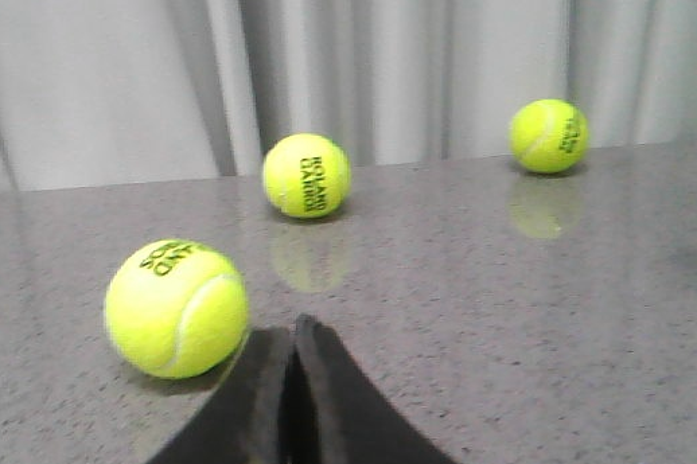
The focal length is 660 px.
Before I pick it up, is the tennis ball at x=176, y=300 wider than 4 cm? yes
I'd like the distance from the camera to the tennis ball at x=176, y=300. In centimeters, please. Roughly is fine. 30
